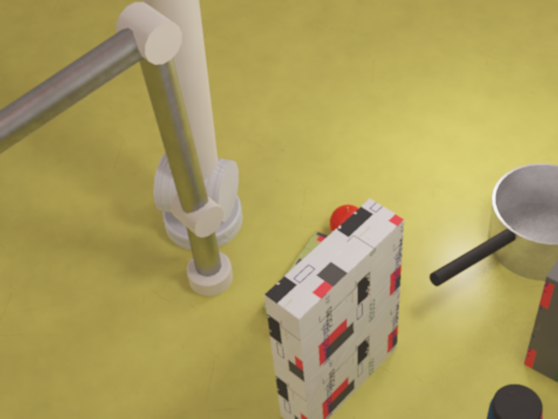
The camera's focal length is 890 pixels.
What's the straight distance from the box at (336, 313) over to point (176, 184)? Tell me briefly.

Straight line: 0.31 m.

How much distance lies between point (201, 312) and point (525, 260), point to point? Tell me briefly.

Roughly 0.51 m.

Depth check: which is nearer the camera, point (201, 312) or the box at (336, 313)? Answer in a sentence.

It's the box at (336, 313).

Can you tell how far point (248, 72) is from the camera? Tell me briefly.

Approximately 1.80 m.

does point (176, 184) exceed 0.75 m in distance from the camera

yes

